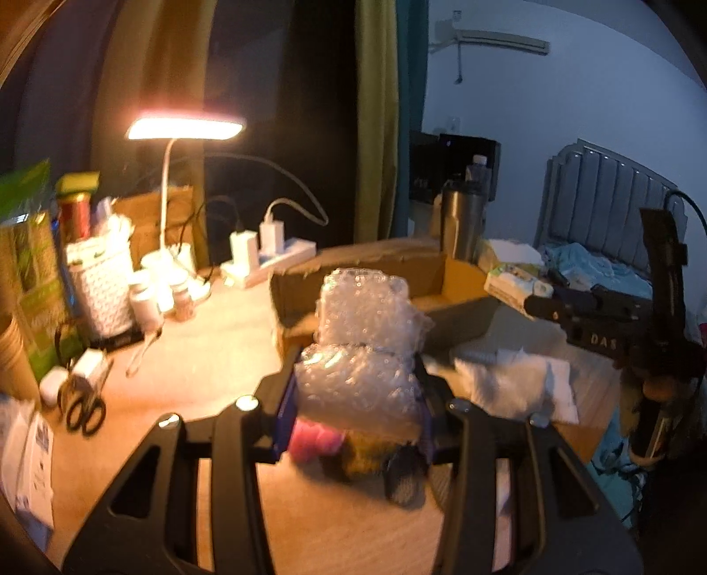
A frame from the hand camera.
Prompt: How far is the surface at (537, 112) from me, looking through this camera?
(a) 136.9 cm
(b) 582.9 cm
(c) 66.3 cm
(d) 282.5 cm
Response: (a)

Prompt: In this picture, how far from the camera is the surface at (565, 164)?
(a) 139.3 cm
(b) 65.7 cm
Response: (a)

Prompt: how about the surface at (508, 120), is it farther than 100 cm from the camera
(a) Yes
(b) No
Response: (a)

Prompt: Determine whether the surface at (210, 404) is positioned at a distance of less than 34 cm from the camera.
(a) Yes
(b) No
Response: (a)

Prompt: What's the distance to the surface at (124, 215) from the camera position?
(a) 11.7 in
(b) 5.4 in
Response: (a)

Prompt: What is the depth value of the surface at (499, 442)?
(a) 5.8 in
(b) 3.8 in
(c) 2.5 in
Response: (c)

